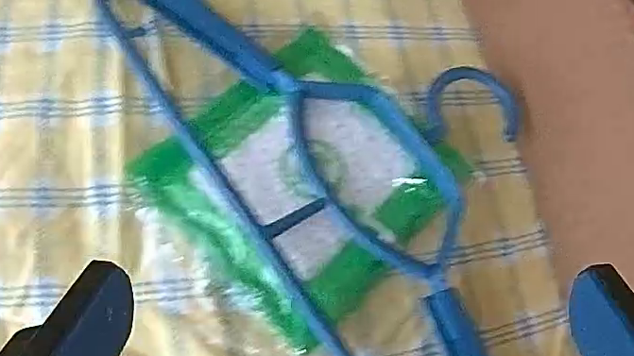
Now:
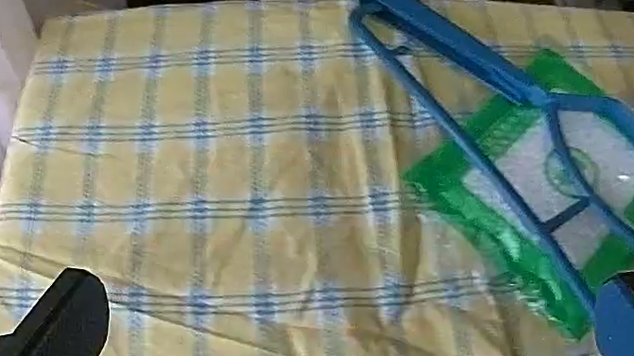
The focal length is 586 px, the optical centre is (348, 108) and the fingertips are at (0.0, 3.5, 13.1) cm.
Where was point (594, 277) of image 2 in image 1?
[326, 286]
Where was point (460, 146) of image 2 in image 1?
[182, 138]
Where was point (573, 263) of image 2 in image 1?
[298, 271]
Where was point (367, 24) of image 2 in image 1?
[113, 1]
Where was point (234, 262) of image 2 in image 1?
out of view
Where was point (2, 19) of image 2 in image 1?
out of view
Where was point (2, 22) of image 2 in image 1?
out of view
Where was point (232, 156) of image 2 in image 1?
out of view
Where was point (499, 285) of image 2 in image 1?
[219, 290]
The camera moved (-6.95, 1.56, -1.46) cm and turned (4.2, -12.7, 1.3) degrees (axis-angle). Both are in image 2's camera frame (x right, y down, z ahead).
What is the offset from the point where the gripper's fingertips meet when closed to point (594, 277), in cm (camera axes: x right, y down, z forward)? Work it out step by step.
In image 1: (326, 286)
Lens distortion: too large to triangulate
Depth ≈ 25.5 cm
Right of the camera ≈ 11.8 cm
Down from the camera ≈ 8.1 cm
Offset = (right, down, depth) - fingertips = (11.8, 8.1, 25.5) - (0.0, 3.5, 13.1) = (11.8, 4.6, 12.4) cm
Would the fingertips close on that exact spot? no
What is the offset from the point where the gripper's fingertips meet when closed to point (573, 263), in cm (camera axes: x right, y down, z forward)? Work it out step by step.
In image 1: (298, 271)
Lens distortion: too large to triangulate
Depth ≈ 25.7 cm
Right of the camera ≈ 10.7 cm
Down from the camera ≈ 7.4 cm
Offset = (right, down, depth) - fingertips = (10.7, 7.4, 25.7) - (0.0, 3.5, 13.1) = (10.7, 3.9, 12.6) cm
Would the fingertips close on that exact spot? no
